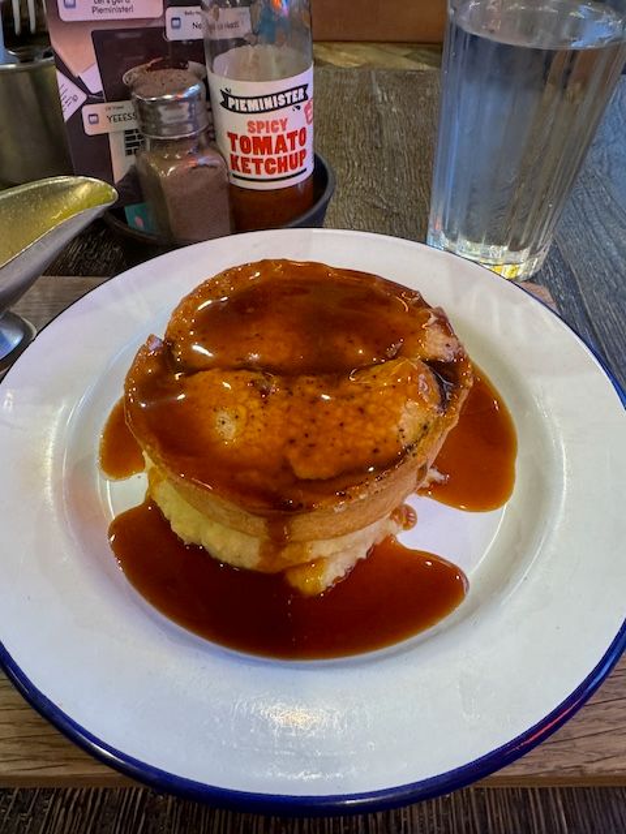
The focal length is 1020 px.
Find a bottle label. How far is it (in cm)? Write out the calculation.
Pixel: (265, 129)
Edges: (251, 81), (282, 186)
Size in the image = sqrt((282 - 251)^2 + (186 - 81)^2) = 109 px
Real size: about 5.6 cm
Depth = focal length * real size / size in the image = 1020 * 5.6 / 109 = 52.4 cm
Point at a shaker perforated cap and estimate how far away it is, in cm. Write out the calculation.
Pixel: (168, 103)
Edges: (124, 80), (208, 123)
Size in the image = sqrt((208 - 124)^2 + (123 - 80)^2) = 94 px
Real size: about 4.6 cm
Depth = focal length * real size / size in the image = 1020 * 4.6 / 94 = 49.9 cm
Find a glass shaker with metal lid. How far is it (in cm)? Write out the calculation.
Pixel: (179, 157)
Edges: (158, 69), (198, 240)
Size in the image = sqrt((198 - 158)^2 + (240 - 69)^2) = 176 px
Real size: about 9.0 cm
Depth = focal length * real size / size in the image = 1020 * 9.0 / 176 = 52.2 cm
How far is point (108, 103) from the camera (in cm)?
52.8
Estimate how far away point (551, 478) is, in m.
0.441
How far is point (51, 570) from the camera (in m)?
0.404
